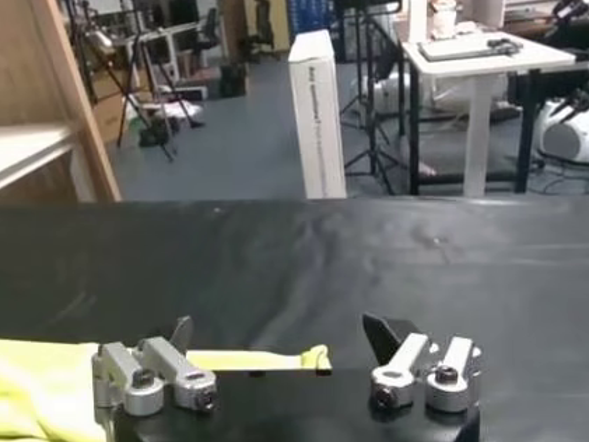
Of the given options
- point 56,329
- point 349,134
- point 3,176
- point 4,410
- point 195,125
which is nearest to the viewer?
point 4,410

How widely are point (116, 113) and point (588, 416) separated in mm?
4215

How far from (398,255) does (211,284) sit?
19.8 centimetres

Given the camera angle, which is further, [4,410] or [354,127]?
[354,127]

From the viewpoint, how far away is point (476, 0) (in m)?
2.30

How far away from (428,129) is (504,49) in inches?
77.45

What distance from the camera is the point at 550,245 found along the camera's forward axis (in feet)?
1.58

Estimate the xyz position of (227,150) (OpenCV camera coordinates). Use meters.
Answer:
(-0.513, -0.534, 3.457)

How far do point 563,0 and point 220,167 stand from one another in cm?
211.3

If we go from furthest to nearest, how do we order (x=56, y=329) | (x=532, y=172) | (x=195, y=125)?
(x=195, y=125) > (x=532, y=172) > (x=56, y=329)

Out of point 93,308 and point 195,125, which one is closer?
point 93,308

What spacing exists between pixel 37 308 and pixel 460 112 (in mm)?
3293

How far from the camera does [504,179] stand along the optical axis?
95.90 inches

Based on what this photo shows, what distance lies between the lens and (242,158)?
326.3 cm

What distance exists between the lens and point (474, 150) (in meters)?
1.45

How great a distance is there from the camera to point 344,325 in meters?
0.41

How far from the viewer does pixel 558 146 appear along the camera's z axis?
249.9 cm

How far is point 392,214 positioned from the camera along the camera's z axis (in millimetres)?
571

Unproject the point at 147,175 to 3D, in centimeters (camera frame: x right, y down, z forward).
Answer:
(-103.4, -31.9, 316.2)

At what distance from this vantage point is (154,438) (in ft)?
0.43

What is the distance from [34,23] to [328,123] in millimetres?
1032

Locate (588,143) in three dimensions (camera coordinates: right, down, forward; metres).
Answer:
(1.451, -0.386, 2.389)

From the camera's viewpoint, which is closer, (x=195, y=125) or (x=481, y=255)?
(x=481, y=255)
